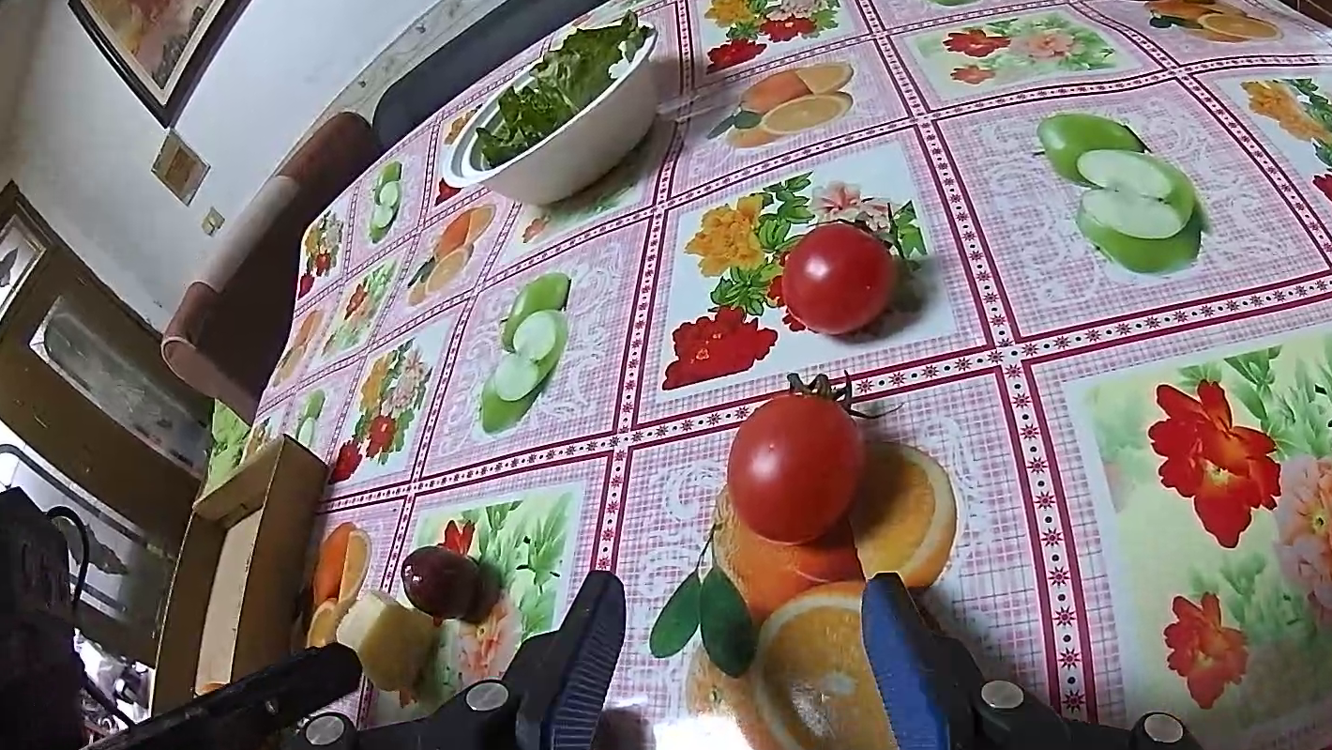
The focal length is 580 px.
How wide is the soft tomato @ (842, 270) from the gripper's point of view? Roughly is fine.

33 mm

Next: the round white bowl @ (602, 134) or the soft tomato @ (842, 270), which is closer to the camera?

The soft tomato

